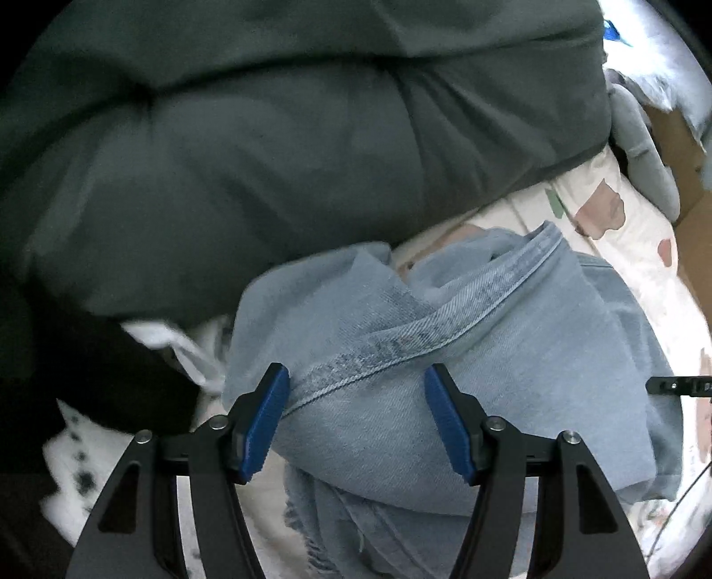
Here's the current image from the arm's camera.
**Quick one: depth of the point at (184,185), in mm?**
About 125mm

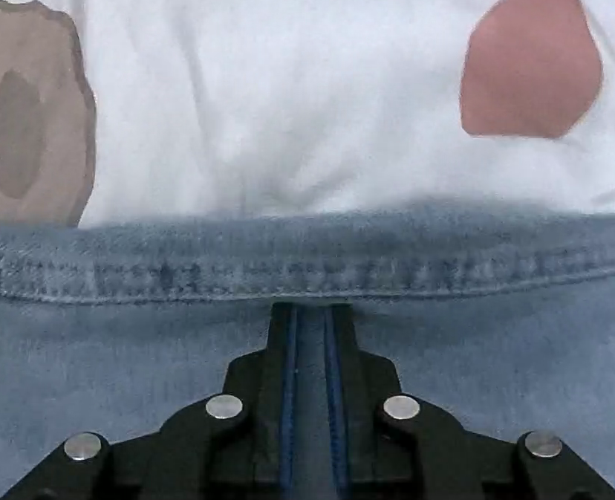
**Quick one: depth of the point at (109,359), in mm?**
About 107mm

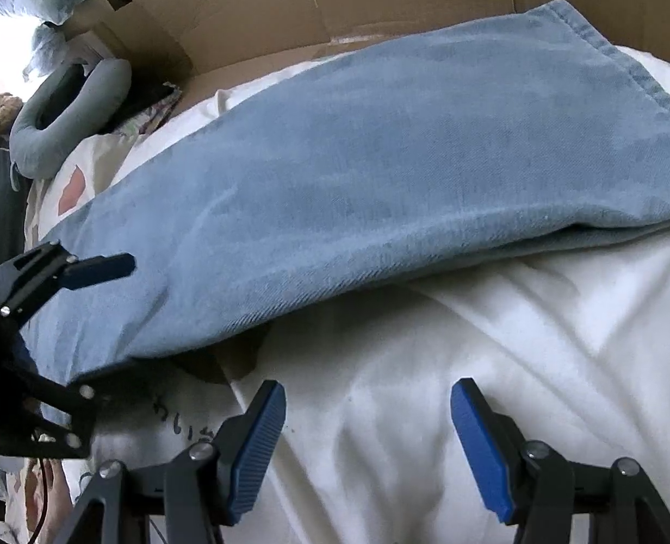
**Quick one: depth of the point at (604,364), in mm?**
About 93mm

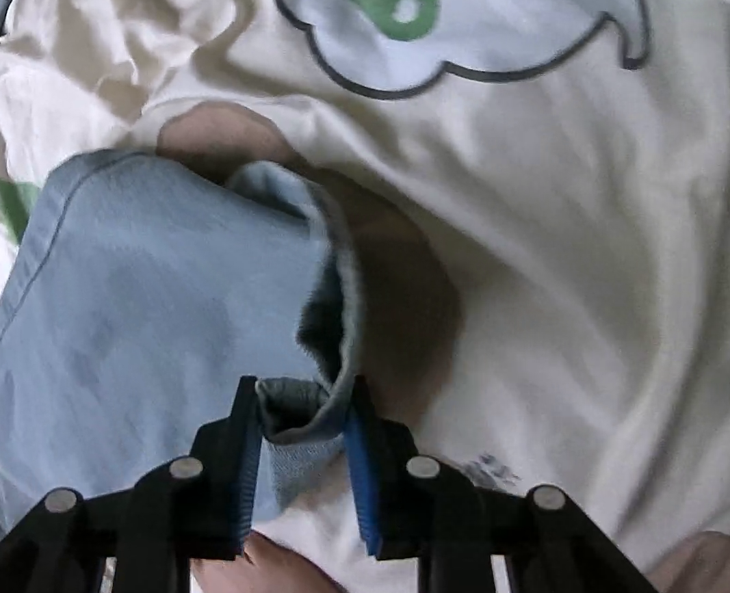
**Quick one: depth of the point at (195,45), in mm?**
About 162mm

